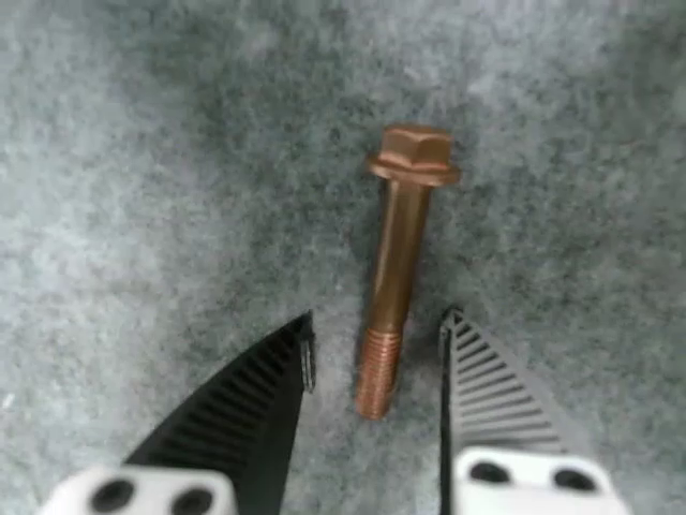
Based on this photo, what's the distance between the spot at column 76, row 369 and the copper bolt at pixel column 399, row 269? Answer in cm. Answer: Around 10.8 cm, point to point.
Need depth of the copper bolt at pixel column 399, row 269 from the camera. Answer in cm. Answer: Roughly 11.6 cm.
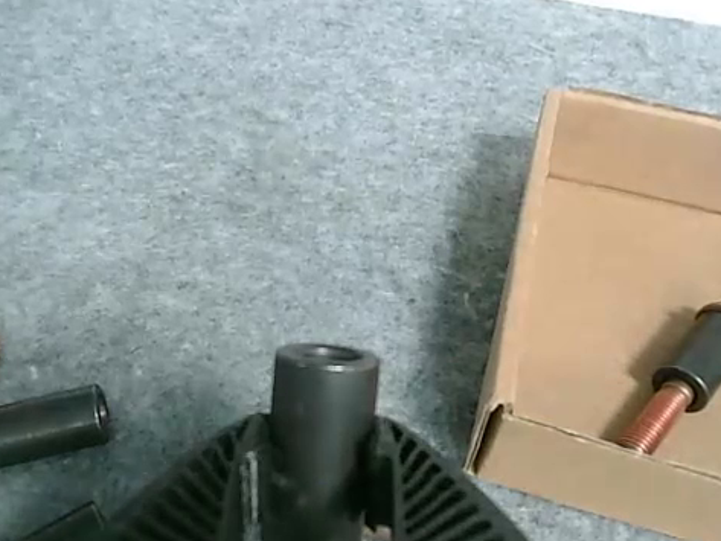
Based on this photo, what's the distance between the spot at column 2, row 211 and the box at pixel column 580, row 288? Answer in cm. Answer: Around 21.6 cm, point to point.
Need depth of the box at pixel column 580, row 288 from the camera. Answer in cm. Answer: Roughly 25.2 cm.
